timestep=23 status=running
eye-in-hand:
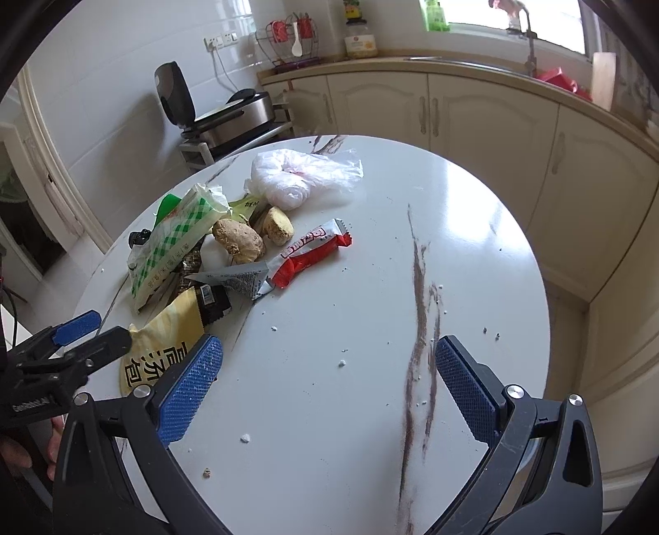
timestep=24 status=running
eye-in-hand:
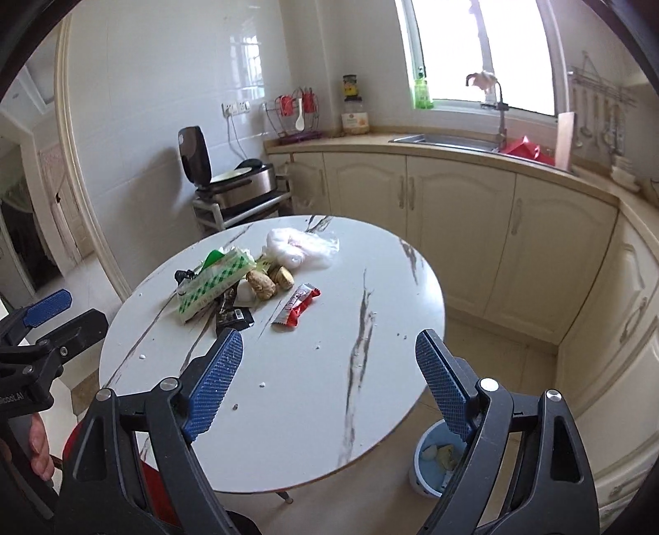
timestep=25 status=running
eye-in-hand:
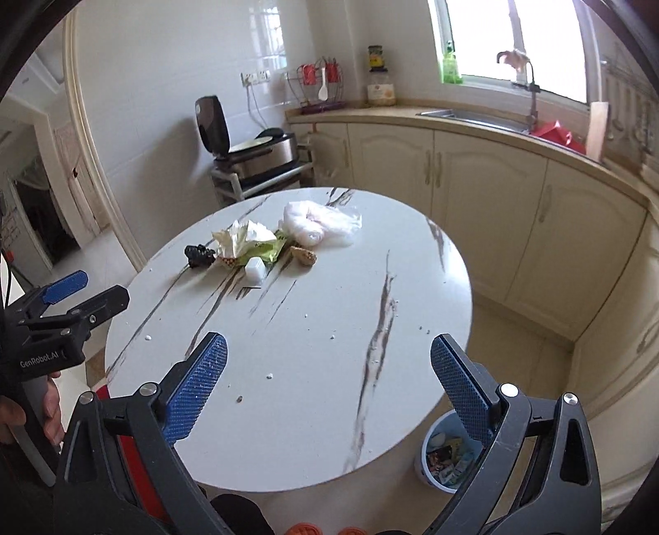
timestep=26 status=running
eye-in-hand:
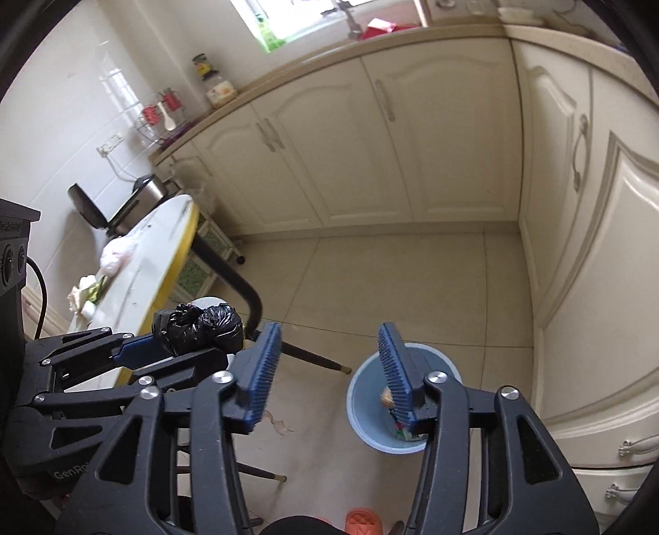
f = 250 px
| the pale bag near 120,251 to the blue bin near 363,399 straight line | 55 cm |
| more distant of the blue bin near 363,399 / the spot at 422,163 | the spot at 422,163 |
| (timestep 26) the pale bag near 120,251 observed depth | 31 cm |
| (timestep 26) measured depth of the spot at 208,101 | 105 cm |
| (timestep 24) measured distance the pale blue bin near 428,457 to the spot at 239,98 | 160 cm |
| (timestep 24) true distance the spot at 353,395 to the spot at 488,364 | 88 cm |
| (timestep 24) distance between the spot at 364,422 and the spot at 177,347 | 22 cm |
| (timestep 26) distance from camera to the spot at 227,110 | 70 cm |
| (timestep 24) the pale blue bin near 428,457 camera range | 52 cm |
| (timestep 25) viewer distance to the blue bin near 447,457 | 50 cm |
